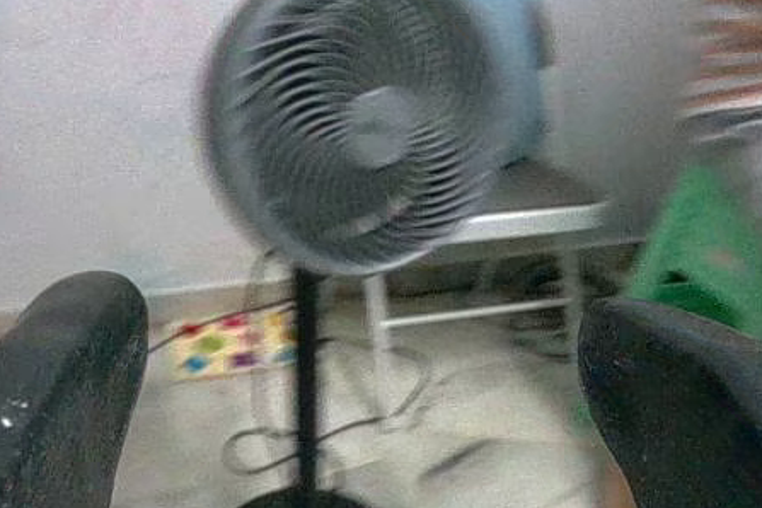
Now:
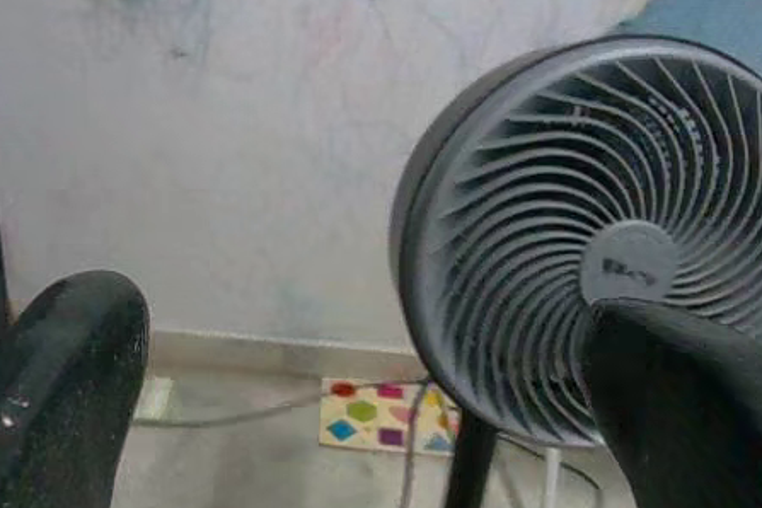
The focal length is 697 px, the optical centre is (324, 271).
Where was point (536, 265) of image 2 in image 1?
[315, 134]
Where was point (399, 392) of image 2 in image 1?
[242, 321]
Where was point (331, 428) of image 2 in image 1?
[185, 365]
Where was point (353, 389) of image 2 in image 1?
[199, 327]
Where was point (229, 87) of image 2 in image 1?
[18, 56]
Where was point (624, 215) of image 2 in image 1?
[368, 86]
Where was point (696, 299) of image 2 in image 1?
[434, 146]
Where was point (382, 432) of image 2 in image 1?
[233, 357]
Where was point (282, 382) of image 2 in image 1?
hidden
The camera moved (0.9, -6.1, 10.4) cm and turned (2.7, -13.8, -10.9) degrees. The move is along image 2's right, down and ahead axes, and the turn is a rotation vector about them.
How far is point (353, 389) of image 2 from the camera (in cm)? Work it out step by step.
Match in image 1: (199, 327)
Lens distortion: small
Without the rotation = (199, 327) rotated by (-2.7, 13.8, 10.9) degrees = (356, 350)
Disparity in y = 350 - 389 = -39 px
Pixels from centre = 350 - 271 = 79 px
Depth = (focal length * move down - pixels from centre * move ahead) / disparity = (697 * (-6.1) - 79 * 10.4) / (-39) = (-4251.7 - 821.6) / (-39) = -5073.3 / (-39) = 130.1 cm
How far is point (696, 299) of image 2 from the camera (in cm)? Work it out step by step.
Match in image 1: (434, 146)
Lens distortion: small
Without the rotation = (434, 146) rotated by (-2.7, 13.8, 10.9) degrees = (635, 213)
Disparity in y = 213 - 299 = -86 px
Pixels from centre = 213 - 271 = -58 px
Depth = (focal length * move down - pixels from centre * move ahead) / disparity = (697 * (-6.1) - (-58) * 10.4) / (-86) = (-4251.7 - (-603.2)) / (-86) = -3648.5 / (-86) = 42.4 cm
